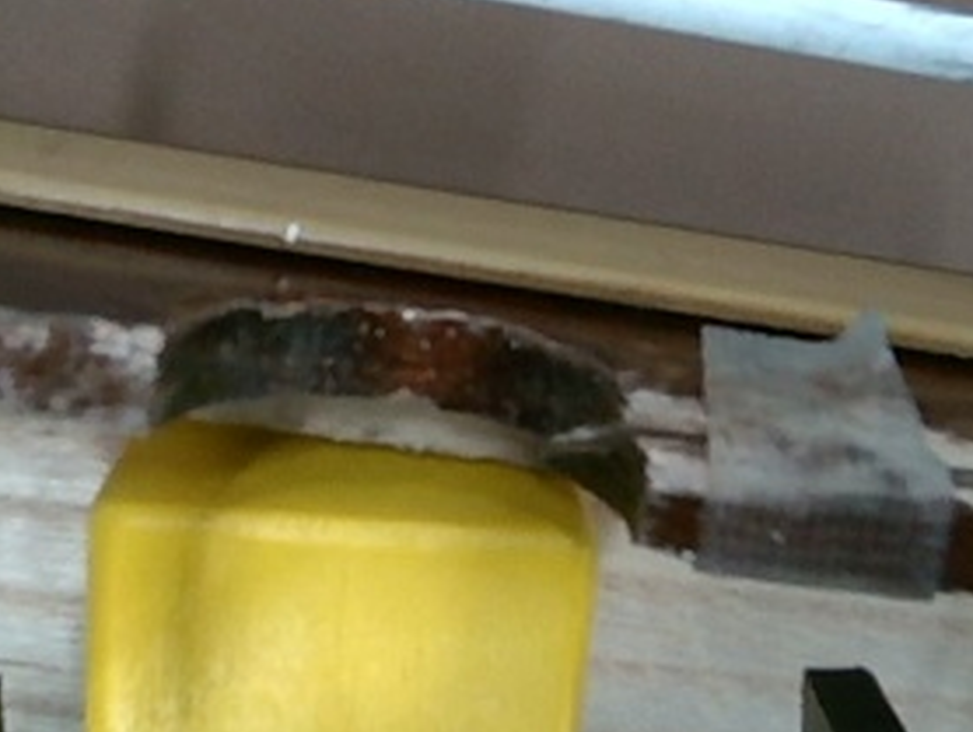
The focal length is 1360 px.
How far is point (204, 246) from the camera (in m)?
0.128
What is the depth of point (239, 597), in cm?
12.5
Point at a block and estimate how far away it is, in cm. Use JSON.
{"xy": [334, 628], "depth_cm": 12.6}
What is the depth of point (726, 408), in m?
0.112
